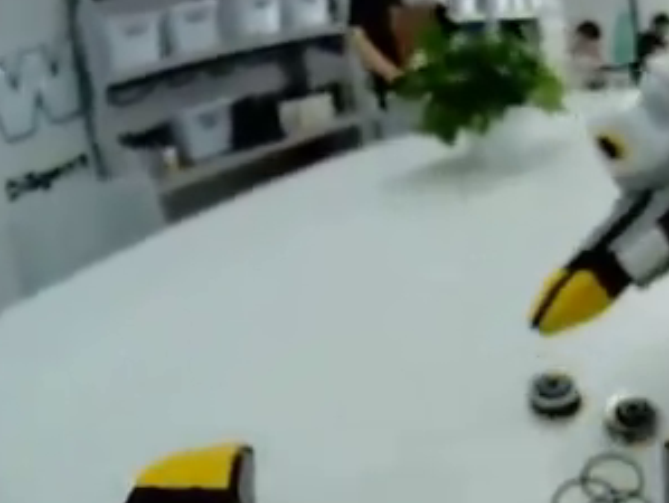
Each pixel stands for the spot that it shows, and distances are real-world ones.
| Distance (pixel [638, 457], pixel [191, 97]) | 2.8 m. |
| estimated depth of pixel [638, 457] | 0.3 m. |
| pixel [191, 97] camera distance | 2.6 m. |
